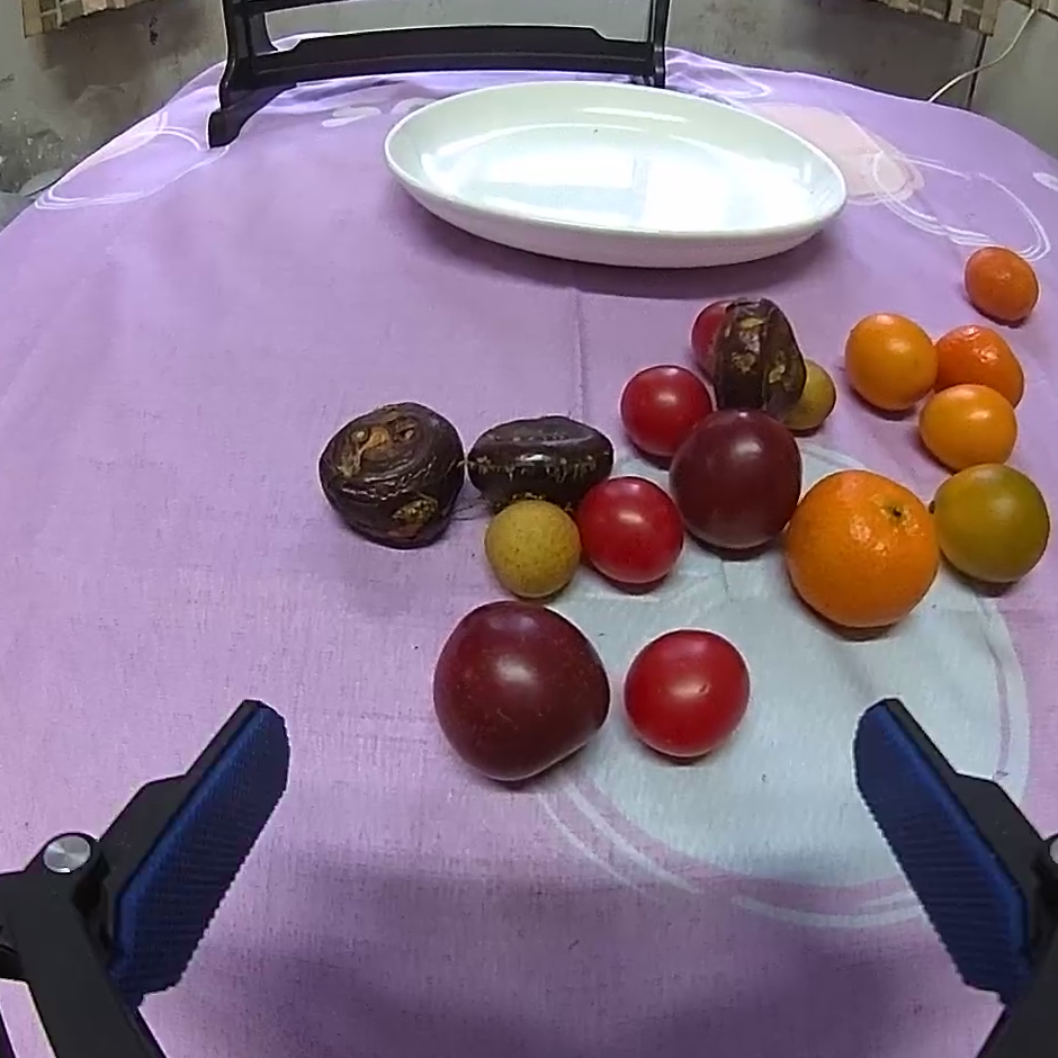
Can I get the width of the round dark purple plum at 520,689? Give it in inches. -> 1.5
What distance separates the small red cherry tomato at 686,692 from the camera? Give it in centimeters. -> 15.2
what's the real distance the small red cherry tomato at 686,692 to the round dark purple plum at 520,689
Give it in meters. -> 0.039
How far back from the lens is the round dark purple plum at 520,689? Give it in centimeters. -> 13.8
